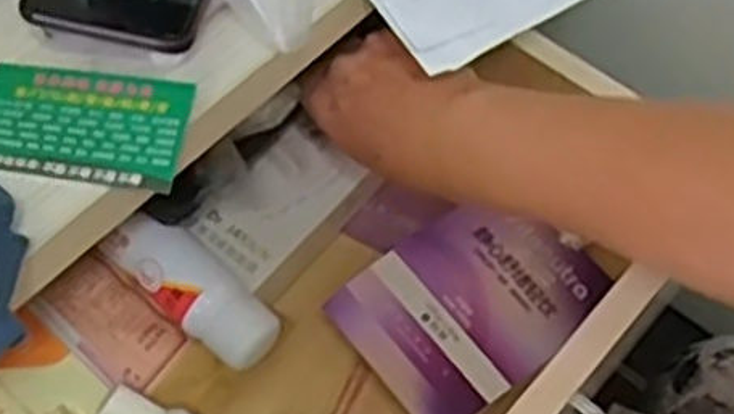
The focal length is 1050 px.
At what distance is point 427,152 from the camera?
48.9 cm

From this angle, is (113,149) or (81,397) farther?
(81,397)

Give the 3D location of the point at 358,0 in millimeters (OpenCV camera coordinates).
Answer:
(-4, -96, 493)

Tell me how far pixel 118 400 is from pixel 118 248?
0.270 ft

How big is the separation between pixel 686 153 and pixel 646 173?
2.0 centimetres

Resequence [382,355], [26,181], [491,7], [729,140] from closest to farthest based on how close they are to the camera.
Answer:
[729,140] < [26,181] < [491,7] < [382,355]

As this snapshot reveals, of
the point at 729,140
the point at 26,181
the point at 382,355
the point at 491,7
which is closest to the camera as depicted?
the point at 729,140

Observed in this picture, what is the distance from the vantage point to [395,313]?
1.851ft

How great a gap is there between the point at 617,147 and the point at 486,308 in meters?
0.174

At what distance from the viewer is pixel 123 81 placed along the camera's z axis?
0.445 m

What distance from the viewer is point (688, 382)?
0.588 m

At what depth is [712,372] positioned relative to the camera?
58.3cm

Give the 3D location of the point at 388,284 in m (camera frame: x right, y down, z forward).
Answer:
(0.012, 0.042, 0.572)

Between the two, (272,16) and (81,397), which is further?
(81,397)

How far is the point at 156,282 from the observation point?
1.702 feet

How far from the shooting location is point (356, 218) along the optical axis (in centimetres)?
61.1

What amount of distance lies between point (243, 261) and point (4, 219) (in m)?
0.186

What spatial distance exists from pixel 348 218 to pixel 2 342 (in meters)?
0.265

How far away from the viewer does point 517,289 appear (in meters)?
0.578

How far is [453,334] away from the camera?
0.560 metres

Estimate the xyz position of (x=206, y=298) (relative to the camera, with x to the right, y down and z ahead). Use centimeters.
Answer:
(-8.0, 4.6, 52.1)

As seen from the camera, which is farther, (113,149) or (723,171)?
(113,149)

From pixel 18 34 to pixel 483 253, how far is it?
0.898 feet
